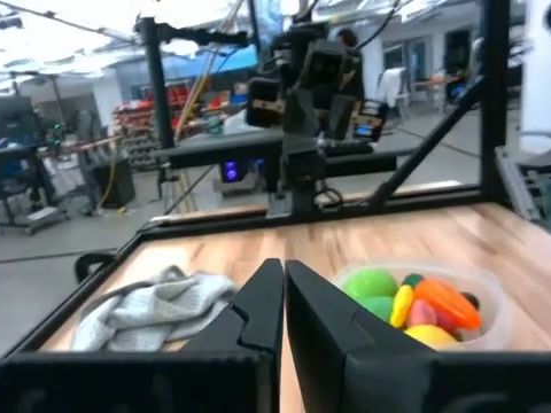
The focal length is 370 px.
[INFO] straight-line distance the spot at [126, 158] to the filled tupperware near [418, 303]: 373 cm
[INFO] the filled tupperware near [418, 303] camera depth: 36 cm
[INFO] the spot at [312, 378] → the spot at [22, 272] length: 310 cm
[INFO] the spot at [145, 325] camera depth: 45 cm
[INFO] the spot at [56, 244] depth: 296 cm
[INFO] the spot at [56, 252] depth value: 278 cm
[INFO] distance from camera to the spot at [22, 272]: 254 cm
